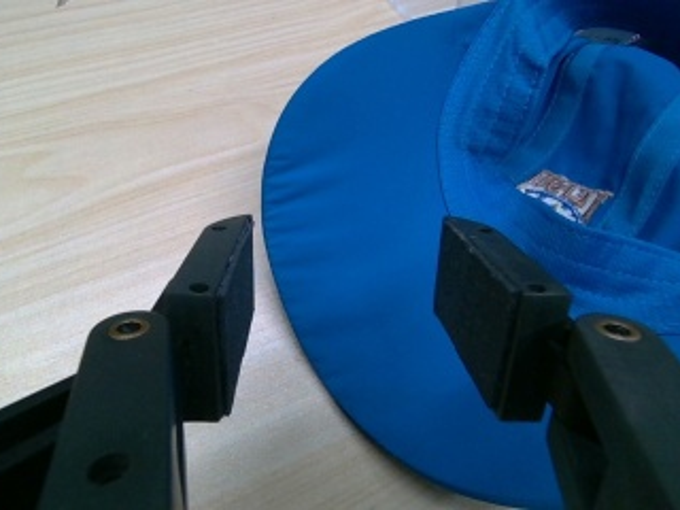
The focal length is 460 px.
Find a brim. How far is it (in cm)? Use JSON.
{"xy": [355, 209], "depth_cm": 16.0}
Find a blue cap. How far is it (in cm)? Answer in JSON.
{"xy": [549, 120], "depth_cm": 18.6}
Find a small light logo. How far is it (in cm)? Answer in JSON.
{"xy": [574, 200], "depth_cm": 16.8}
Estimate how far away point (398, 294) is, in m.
0.153
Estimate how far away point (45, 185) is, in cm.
18.3
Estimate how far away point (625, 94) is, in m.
0.170
